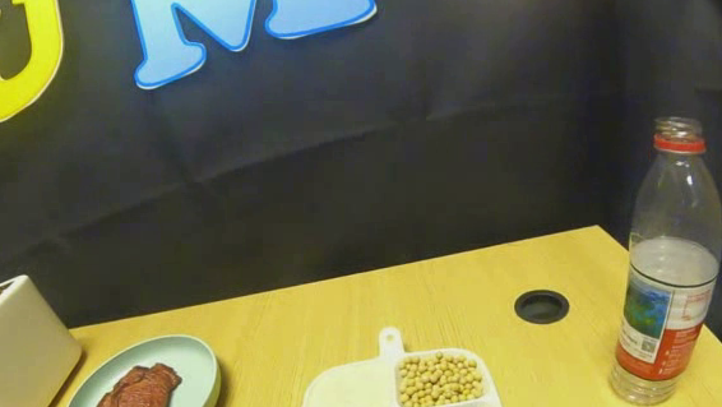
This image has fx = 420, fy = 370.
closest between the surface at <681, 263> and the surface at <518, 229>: surface at <681, 263>
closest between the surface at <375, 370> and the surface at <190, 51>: surface at <375, 370>
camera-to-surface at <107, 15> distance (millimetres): 479
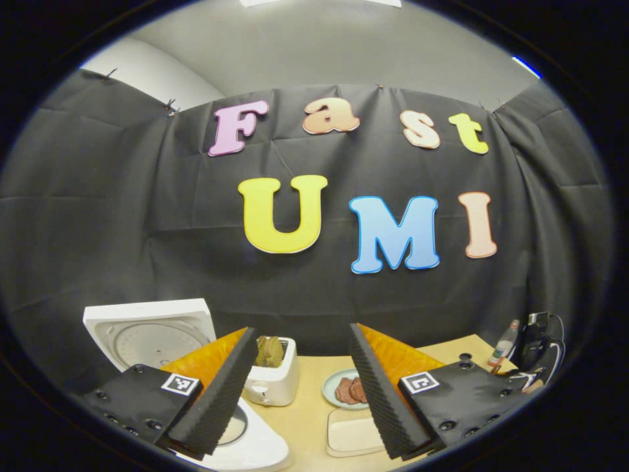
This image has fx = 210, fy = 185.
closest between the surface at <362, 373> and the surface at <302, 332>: surface at <362, 373>
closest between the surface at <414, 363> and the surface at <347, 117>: surface at <414, 363>
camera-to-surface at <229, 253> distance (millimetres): 785
